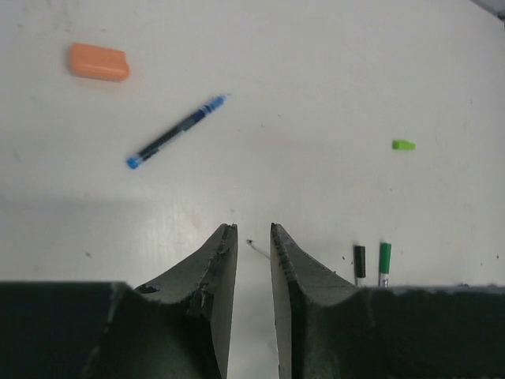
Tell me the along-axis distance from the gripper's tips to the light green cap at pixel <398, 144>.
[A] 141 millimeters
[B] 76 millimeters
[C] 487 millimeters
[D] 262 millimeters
[D] 262 millimeters
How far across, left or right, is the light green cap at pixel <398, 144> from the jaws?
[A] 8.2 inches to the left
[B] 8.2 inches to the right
[B] 8.2 inches to the right
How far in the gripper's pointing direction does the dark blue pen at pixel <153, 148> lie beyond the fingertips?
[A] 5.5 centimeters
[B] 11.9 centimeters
[B] 11.9 centimeters
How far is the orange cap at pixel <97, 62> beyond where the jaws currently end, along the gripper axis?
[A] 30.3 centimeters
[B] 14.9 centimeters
[B] 14.9 centimeters
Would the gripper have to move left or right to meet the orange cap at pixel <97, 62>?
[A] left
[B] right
[A] left
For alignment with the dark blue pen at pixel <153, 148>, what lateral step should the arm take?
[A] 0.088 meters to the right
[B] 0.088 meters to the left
[B] 0.088 meters to the left
